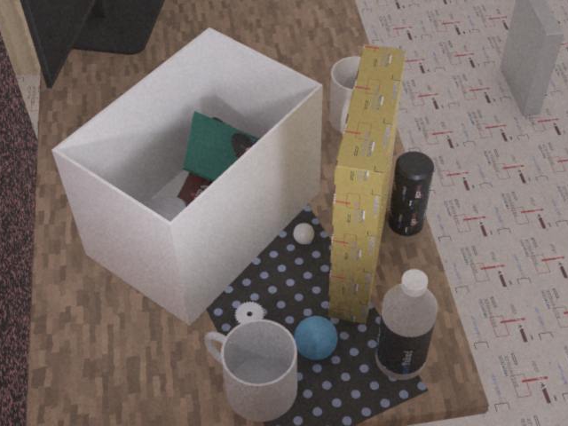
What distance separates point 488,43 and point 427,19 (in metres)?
0.228

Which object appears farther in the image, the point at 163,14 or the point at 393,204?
the point at 163,14

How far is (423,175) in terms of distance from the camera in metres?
1.148

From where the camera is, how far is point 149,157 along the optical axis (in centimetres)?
124.1

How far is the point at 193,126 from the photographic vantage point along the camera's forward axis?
3.953 feet

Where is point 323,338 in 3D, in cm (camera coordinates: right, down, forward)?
(5.0, 16.0, 108.2)

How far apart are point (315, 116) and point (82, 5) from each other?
506 mm

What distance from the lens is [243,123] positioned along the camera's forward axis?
4.297 ft

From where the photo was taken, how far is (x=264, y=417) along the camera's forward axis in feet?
3.473

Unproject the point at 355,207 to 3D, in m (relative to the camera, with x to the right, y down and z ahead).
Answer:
(0.082, -0.007, 0.969)

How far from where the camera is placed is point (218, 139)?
3.991ft

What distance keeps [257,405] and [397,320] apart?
19.8 centimetres

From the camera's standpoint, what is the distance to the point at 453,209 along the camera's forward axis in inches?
92.65

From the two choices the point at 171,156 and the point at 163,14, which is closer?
the point at 171,156

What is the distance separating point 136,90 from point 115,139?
7.4 cm

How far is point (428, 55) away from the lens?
2764 millimetres

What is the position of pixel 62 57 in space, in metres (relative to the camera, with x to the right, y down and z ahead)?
(-0.354, -0.249, 1.364)

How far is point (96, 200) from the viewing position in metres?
1.079

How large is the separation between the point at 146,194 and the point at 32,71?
63.44 inches

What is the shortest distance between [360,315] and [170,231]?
30.1cm
